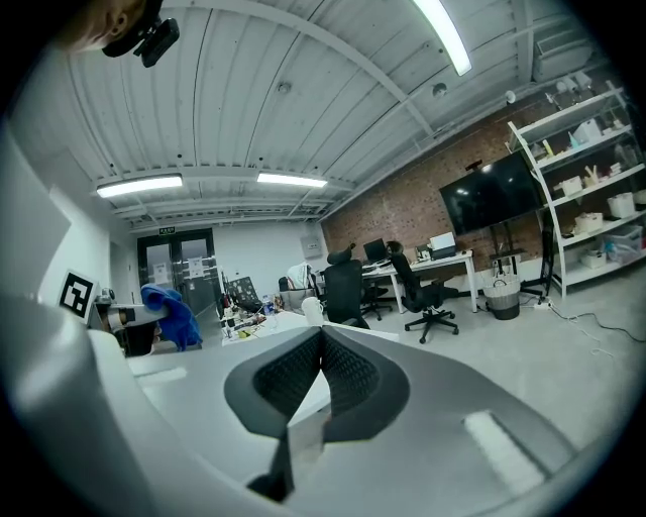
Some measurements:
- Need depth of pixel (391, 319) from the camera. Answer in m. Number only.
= 2.25
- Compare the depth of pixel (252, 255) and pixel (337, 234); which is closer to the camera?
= pixel (252, 255)
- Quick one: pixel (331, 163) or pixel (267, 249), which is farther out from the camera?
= pixel (267, 249)
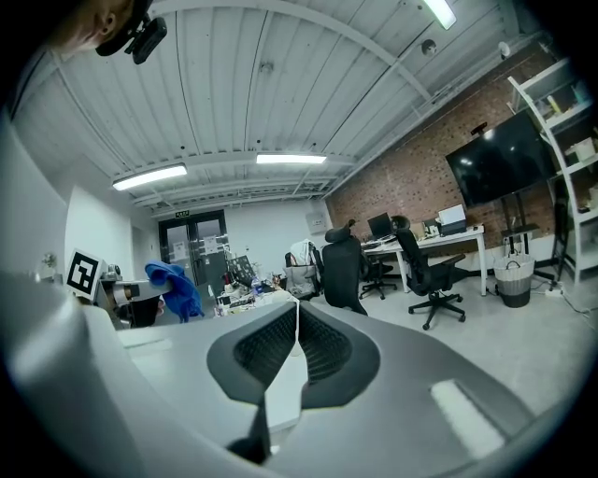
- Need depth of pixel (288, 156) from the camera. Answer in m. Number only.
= 2.03
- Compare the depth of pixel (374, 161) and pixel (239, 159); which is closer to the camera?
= pixel (239, 159)
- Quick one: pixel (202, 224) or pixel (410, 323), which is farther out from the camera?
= pixel (202, 224)
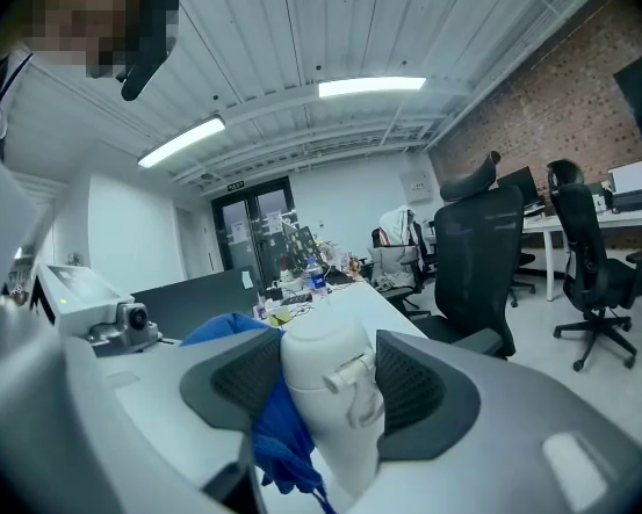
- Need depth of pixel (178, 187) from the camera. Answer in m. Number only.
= 2.55
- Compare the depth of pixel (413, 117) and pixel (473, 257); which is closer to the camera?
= pixel (473, 257)
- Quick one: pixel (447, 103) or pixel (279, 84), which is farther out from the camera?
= pixel (447, 103)
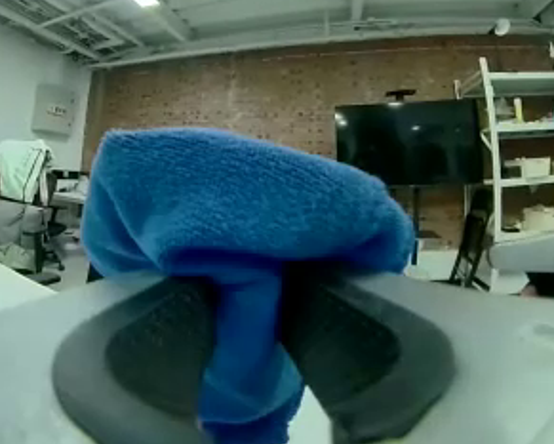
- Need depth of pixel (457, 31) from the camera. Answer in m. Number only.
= 2.37
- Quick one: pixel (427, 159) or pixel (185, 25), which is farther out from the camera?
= pixel (185, 25)
